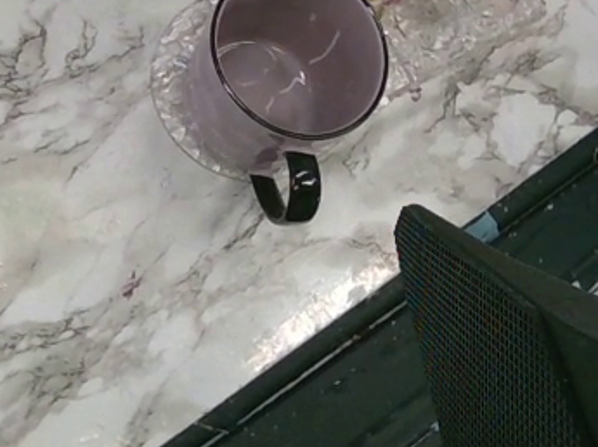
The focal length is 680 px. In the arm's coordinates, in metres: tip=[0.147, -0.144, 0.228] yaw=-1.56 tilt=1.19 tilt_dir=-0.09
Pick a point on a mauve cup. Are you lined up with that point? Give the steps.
Mauve cup: at (288, 75)
Spot straight below the gripper: (103, 292)
Error right in the picture: about 0.098 m
Error up in the picture: about 0.124 m
Picture right, in the arm's axes = (cos(yaw), sin(yaw)) = (cos(-1.56), sin(-1.56)) = (0.011, -1.000)
Picture up, in the arm's axes = (-sin(yaw), cos(yaw)) = (1.000, 0.011)
Move = error right * picture right + error up * picture up = 0.098 * (0.011, -1.000) + 0.124 * (1.000, 0.011) = (0.125, -0.097) m
New position = tip + move = (0.147, -0.144) + (0.125, -0.097) = (0.272, -0.241) m
Length of the move = sqrt(0.125^2 + (-0.097)^2) = 0.158 m
Lined up (within 0.02 m)? 0.158 >= 0.02, so no
